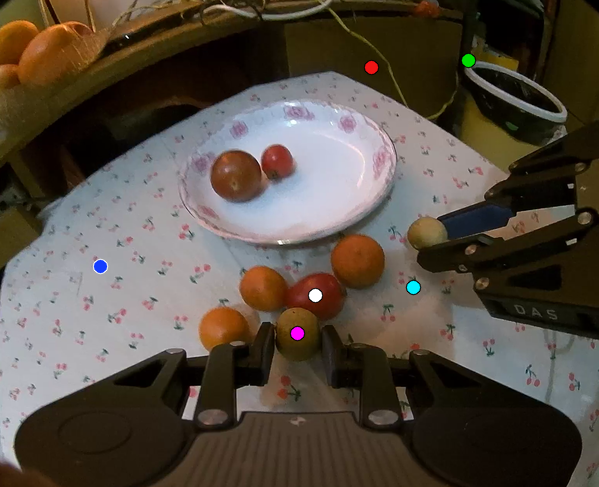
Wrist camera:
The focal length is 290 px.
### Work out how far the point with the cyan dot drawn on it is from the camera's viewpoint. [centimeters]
18.7 centimetres.

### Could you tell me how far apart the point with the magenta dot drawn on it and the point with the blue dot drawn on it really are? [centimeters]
20.1 centimetres.

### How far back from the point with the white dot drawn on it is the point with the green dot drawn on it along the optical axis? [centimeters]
34.9 centimetres.

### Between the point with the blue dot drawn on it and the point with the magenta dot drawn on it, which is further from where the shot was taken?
The point with the blue dot drawn on it.

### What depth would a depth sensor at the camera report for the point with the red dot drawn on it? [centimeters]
42.3 centimetres.

